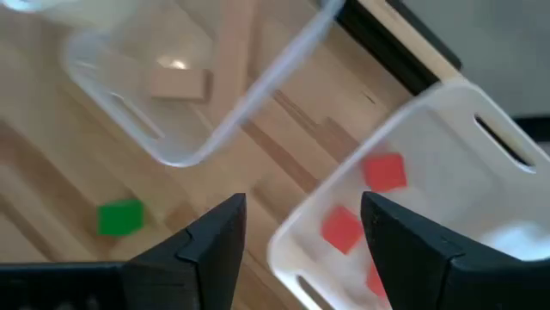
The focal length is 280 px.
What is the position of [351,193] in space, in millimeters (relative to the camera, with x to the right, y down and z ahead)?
(71, 37, 277)

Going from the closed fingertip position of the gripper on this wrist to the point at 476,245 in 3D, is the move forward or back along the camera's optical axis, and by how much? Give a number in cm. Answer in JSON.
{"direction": "back", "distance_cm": 4.4}

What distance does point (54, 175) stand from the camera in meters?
0.309

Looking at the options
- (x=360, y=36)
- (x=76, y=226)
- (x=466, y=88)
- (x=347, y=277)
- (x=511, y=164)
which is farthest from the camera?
(x=76, y=226)

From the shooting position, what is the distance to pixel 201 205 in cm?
29.5

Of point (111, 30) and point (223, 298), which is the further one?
point (111, 30)

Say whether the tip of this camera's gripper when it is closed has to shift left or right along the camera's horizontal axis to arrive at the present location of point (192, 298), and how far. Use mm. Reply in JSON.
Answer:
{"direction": "left", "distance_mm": 28}

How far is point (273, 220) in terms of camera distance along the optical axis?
28.9 centimetres

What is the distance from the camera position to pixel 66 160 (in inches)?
12.08

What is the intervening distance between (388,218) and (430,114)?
21.3 centimetres

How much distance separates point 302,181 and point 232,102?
10.4 centimetres

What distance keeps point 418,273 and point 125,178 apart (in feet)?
1.011

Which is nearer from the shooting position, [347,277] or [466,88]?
[466,88]

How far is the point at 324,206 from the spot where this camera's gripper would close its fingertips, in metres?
0.177

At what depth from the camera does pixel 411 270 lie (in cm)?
7.4

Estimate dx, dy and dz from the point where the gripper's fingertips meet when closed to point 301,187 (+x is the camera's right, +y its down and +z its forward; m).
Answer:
(0.011, 0.014, 0.174)

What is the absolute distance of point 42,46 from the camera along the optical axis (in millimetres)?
301

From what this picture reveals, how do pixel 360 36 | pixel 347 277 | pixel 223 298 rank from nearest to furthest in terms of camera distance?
pixel 223 298
pixel 360 36
pixel 347 277

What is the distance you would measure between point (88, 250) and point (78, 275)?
13.67 inches

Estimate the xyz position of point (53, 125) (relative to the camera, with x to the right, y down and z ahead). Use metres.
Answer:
(-0.250, -0.033, 0.306)

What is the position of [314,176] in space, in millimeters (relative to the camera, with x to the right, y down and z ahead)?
(36, 21, 281)

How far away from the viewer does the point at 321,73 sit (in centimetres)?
27.4

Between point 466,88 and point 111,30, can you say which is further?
point 111,30

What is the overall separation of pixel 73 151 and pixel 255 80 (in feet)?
0.712

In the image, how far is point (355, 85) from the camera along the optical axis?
27.1 cm

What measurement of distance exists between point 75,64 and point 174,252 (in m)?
0.229

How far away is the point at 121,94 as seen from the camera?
0.296 m
